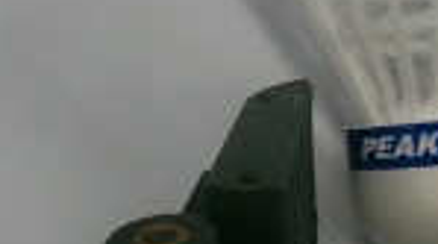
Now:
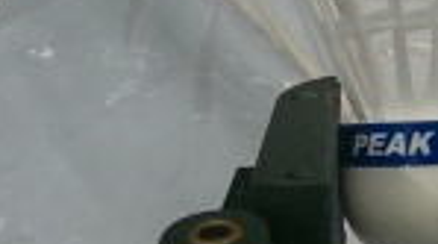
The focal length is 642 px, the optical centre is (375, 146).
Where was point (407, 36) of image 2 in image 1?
moved
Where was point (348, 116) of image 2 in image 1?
on the gripper
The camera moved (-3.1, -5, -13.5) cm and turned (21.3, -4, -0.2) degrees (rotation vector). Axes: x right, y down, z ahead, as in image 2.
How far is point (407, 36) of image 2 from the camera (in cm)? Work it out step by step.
In image 1: it moved, so can't triangulate
Depth by eye ≈ 9.9 cm
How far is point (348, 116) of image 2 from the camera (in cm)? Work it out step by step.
In image 1: it moves with the camera, so can't triangulate
Depth by eye ≈ 10.2 cm
